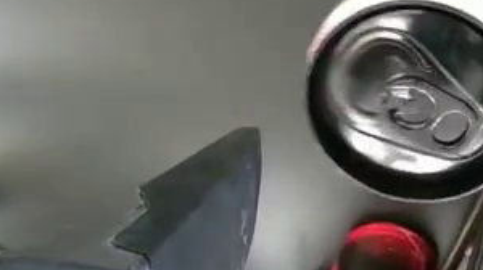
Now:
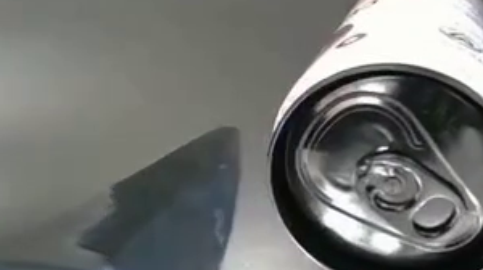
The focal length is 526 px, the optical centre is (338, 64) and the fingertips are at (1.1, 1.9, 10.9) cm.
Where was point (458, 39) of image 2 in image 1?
out of view
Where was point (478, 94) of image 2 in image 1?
out of view
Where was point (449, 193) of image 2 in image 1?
[463, 108]
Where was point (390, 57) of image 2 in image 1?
out of view
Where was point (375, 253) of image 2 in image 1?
[398, 167]
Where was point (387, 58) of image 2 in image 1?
out of view
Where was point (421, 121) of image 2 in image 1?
[431, 51]
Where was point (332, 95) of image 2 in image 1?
[356, 30]
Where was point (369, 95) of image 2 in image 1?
[386, 30]
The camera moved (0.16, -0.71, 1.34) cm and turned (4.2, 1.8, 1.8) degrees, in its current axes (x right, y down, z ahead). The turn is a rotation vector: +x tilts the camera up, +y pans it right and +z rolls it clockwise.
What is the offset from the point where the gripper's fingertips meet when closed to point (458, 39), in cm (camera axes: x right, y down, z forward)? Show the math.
Match in image 1: out of view, so can't triangulate
Estimated depth: about 12.8 cm
Right of the camera = (x - centre x) * depth / focal length = (458 - 338) * 12.8 / 526 = 2.9 cm
Down from the camera = (y - centre y) * depth / focal length = (39 - 64) * 12.8 / 526 = -0.6 cm
From the fingertips = (right, down, depth) - fingertips = (2.9, -0.6, 12.8) - (1.1, 1.9, 10.9) = (1.8, -2.5, 1.9) cm
Between the fingers? no
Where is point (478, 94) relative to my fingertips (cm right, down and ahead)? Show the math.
Match in image 1: out of view, so can't triangulate
Estimated depth: about 10.6 cm
Right of the camera = (x - centre x) * depth / focal length = (478 - 338) * 10.6 / 526 = 2.8 cm
Down from the camera = (y - centre y) * depth / focal length = (94 - 64) * 10.6 / 526 = 0.6 cm
From the fingertips = (right, down, depth) - fingertips = (2.8, 0.6, 10.6) - (1.1, 1.9, 10.9) = (1.7, -1.3, -0.3) cm
Between the fingers? maybe
